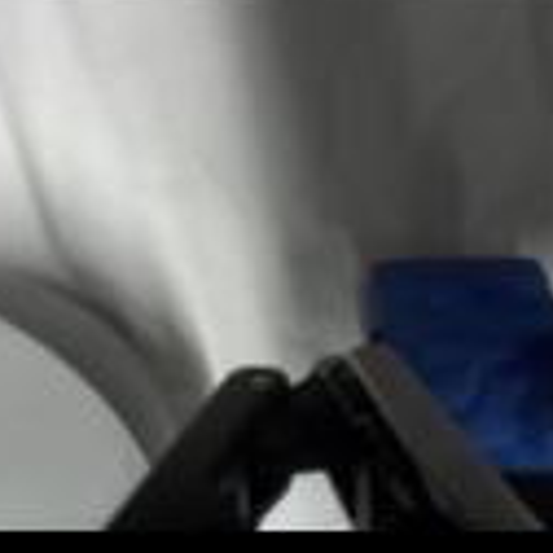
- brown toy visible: 0
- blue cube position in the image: (x=471, y=340)
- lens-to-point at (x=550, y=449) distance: 12.1cm
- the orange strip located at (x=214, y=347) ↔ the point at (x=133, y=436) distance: Orange strip not visible
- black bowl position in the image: Not visible
